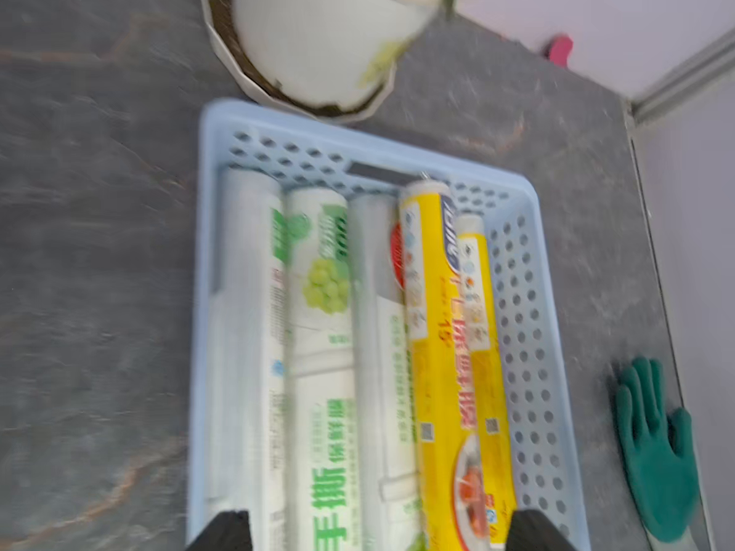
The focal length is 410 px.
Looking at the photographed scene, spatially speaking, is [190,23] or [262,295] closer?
[262,295]

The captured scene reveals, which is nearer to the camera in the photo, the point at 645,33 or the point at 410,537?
the point at 410,537

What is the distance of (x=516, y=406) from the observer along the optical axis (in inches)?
13.08

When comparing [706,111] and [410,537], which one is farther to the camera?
[706,111]

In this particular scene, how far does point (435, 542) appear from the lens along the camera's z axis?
0.791 feet

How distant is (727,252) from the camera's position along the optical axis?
544 millimetres

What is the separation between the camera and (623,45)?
591 mm

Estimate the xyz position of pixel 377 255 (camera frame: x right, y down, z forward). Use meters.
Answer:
(0.008, -0.013, 0.299)

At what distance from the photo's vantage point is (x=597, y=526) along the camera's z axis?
1.292ft

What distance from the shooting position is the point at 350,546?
24.1 cm

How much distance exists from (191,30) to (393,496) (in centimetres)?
35.1

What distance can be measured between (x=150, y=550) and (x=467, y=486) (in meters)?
0.19

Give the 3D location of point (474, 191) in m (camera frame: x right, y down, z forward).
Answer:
(0.085, -0.062, 0.331)

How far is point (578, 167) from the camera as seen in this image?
53.2 centimetres

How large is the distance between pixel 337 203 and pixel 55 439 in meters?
0.21

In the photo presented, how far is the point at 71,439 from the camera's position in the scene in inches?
9.07

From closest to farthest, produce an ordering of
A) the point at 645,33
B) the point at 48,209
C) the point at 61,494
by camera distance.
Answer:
the point at 61,494 → the point at 48,209 → the point at 645,33

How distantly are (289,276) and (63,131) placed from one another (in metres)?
0.17

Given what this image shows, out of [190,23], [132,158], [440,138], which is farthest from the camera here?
[440,138]

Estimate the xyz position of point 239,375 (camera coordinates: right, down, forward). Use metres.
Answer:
(-0.075, 0.056, 0.240)

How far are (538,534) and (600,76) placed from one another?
72.9 cm

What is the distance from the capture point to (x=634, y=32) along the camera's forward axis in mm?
575

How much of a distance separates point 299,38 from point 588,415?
0.42 meters
